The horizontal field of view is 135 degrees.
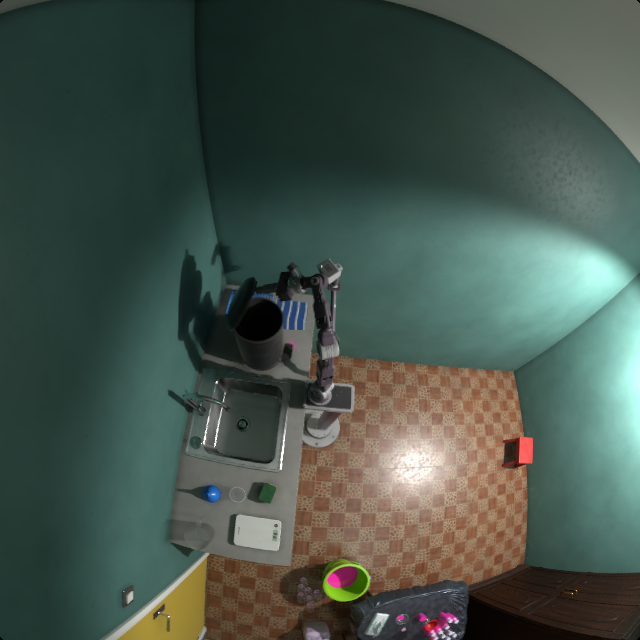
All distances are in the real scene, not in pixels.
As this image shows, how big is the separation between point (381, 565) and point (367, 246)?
245.9cm

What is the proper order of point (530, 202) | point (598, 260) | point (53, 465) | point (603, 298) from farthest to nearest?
point (603, 298) → point (598, 260) → point (530, 202) → point (53, 465)

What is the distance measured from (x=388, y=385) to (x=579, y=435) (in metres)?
2.04

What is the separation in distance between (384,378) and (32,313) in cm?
255.0

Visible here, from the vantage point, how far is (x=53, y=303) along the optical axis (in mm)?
384

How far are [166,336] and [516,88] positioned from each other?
1724 millimetres

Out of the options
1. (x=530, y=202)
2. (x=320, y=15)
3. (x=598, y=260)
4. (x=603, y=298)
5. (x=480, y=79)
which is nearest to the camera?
(x=320, y=15)

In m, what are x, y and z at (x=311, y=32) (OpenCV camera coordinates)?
(-0.029, -0.965, 0.542)

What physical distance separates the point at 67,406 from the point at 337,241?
52.99 inches

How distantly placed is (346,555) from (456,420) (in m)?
1.63

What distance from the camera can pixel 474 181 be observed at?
0.97 metres

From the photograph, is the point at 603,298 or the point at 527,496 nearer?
the point at 603,298

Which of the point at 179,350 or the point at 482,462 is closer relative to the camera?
the point at 179,350

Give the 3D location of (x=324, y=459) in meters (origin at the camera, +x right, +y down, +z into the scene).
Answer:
(0.037, 1.157, 2.049)

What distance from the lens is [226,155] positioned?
98.7 centimetres

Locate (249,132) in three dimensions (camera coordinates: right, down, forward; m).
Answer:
(-0.287, -0.764, 0.898)

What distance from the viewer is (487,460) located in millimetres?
2125

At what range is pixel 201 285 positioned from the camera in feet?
4.30

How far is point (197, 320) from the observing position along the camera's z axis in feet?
4.33

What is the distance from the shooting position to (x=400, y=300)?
1.77 m

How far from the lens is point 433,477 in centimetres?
202.6

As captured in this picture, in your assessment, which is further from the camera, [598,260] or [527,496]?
[527,496]

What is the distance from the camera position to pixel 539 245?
46.62 inches
